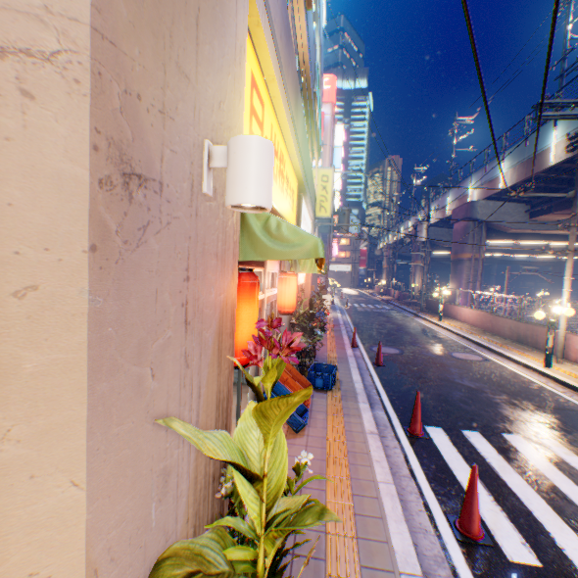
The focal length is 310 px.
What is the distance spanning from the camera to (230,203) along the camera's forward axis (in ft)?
6.22

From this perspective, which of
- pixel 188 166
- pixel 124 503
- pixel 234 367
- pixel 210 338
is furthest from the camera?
pixel 234 367

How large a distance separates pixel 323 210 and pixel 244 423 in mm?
15101

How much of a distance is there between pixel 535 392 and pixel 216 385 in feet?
34.2

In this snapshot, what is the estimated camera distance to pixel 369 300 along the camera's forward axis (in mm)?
40422

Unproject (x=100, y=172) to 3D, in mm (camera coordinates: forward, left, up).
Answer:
(1091, 664, 408)

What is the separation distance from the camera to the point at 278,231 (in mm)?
2873

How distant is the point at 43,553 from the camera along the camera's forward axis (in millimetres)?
1035

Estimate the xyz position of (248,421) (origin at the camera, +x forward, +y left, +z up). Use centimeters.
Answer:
(210, 28, -90)

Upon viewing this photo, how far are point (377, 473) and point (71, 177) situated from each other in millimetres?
5148

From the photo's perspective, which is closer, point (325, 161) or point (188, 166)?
point (188, 166)

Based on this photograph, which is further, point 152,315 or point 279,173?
point 279,173

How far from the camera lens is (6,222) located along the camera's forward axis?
92cm

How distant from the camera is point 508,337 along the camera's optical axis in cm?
1617

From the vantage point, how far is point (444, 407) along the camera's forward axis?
7.73m

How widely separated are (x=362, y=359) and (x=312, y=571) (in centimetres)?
908

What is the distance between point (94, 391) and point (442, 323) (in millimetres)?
22496

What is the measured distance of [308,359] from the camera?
9521 mm

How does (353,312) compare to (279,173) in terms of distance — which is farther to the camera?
(353,312)

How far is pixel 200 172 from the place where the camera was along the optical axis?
192 cm

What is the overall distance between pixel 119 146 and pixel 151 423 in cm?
125

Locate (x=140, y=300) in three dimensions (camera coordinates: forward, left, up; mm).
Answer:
(1370, 657, -51)

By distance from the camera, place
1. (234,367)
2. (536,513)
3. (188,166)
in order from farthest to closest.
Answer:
(536,513) > (234,367) > (188,166)
